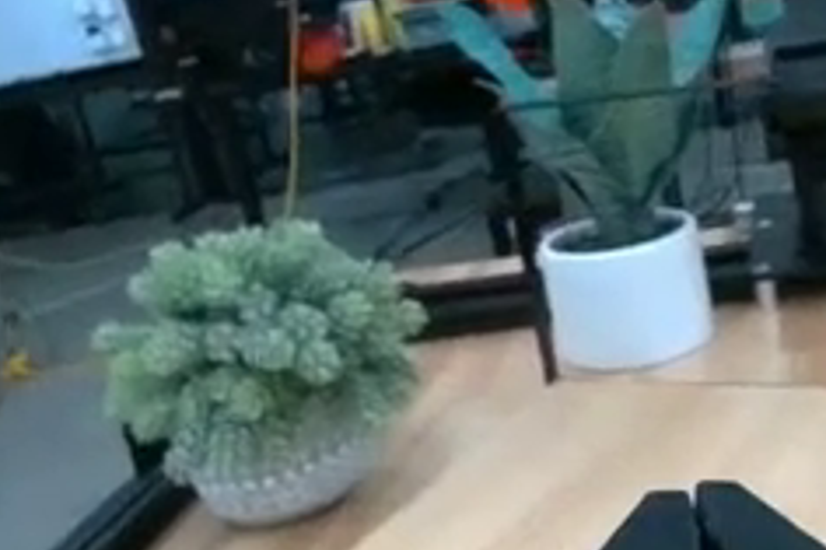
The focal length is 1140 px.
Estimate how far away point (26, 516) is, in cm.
297.8
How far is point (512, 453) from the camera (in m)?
0.48
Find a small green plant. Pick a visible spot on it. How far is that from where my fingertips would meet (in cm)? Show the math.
Where the fingertips would meet: at (686, 538), depth ≈ 11.0 cm
Small green plant: at (264, 366), depth ≈ 49.6 cm
Forward = object depth - fingertip depth = 49.6 - 11.0 = 38.6 cm
Right of the fingertips ≈ -14.9 cm
Down from the fingertips ≈ -0.7 cm
Total distance = sqrt(forward^2 + right^2 + down^2) = sqrt(38.6^2 + (-14.9)^2 + (-0.7)^2) = 41.4 cm
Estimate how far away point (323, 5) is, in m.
4.52
